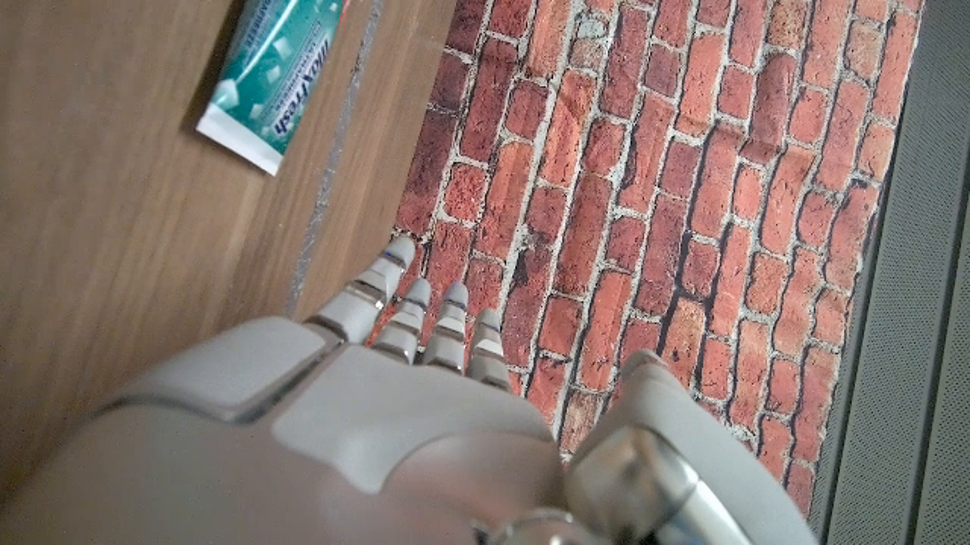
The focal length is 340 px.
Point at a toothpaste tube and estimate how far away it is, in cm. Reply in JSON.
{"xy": [284, 31], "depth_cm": 14.2}
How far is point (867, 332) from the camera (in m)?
1.162
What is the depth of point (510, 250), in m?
0.545
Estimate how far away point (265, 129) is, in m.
0.158
